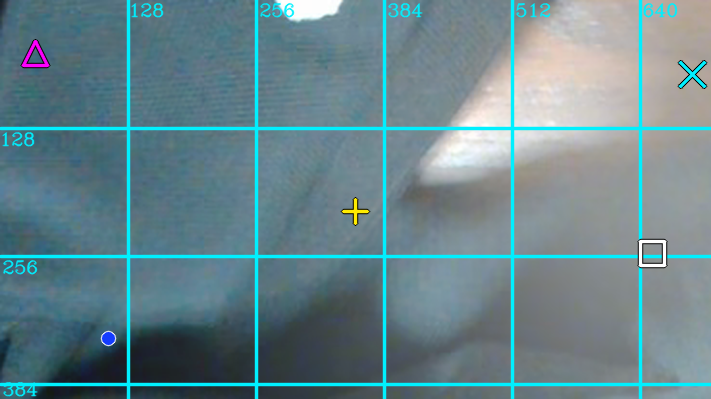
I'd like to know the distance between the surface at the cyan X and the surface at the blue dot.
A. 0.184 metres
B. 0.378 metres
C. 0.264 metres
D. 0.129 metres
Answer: D.
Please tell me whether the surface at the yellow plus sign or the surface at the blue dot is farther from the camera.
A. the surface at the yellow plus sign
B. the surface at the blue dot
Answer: B.
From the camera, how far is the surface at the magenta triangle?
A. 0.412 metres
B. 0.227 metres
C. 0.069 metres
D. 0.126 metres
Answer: D.
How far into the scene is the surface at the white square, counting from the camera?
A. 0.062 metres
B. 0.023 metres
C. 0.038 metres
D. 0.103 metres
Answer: D.
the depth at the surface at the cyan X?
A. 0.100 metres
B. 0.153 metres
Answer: A.
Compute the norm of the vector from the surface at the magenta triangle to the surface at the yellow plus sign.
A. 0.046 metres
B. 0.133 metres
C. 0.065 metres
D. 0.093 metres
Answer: C.
